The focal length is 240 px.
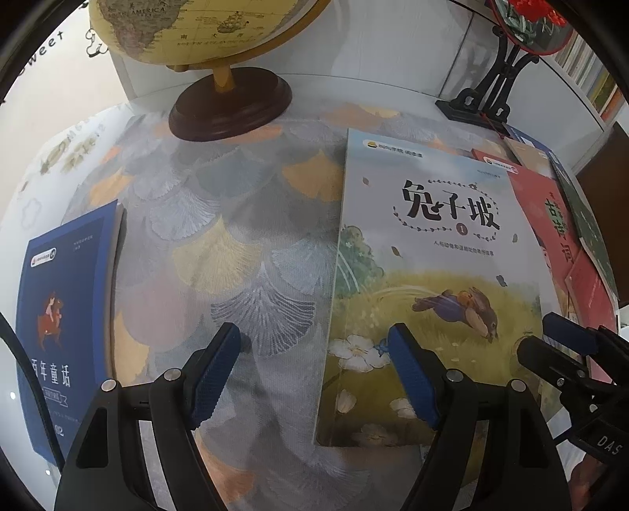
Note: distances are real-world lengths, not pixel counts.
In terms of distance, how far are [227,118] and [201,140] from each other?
31 millimetres

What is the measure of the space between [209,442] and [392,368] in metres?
0.107

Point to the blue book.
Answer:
(65,314)

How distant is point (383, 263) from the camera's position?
139 mm

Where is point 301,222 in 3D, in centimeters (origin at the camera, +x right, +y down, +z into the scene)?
(-0.7, -2.5, 14.9)

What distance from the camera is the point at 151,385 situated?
0.062 metres

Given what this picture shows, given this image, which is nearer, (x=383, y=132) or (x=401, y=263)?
(x=401, y=263)

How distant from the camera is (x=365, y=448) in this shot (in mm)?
99

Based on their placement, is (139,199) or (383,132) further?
(383,132)

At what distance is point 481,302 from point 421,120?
0.216m

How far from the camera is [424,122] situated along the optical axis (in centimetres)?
22.4

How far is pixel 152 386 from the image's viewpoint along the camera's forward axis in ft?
0.201

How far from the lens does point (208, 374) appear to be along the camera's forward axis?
7.5 cm

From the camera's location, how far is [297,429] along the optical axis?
102 millimetres

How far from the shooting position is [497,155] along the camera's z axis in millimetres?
220

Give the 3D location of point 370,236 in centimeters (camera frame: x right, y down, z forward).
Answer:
(3.6, -1.6, 14.6)

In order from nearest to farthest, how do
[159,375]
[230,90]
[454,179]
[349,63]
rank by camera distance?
[159,375], [454,179], [230,90], [349,63]

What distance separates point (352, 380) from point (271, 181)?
0.136 m
